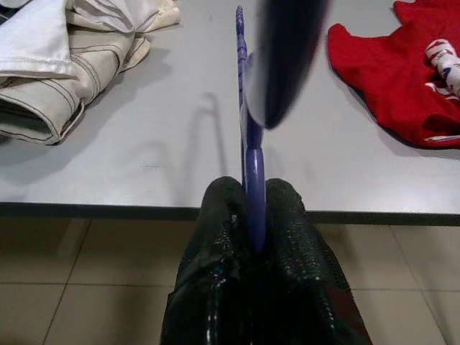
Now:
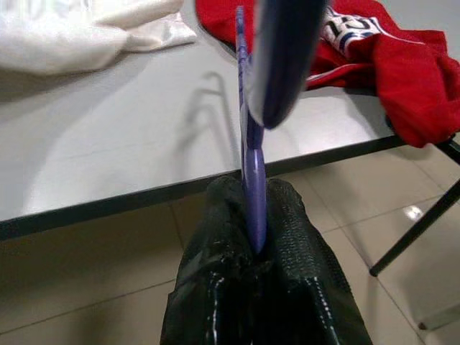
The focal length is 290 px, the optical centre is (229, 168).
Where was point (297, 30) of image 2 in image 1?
on the gripper
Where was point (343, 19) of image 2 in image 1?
out of view
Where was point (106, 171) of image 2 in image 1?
hidden
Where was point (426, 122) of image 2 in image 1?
out of view
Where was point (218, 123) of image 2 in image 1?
[341, 163]
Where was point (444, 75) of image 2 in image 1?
out of view
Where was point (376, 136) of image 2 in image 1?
out of view
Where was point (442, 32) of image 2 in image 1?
out of view
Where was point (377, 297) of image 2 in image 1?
out of view
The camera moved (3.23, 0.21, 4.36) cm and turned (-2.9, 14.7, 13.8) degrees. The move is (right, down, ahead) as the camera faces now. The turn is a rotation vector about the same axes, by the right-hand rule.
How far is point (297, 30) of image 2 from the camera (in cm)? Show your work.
Same point in image 1: it moves with the camera, so can't triangulate
Estimated depth ~ 5.0 cm
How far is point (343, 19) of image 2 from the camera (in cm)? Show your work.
Same point in image 1: out of view, so can't triangulate
Estimated depth ~ 31.1 cm
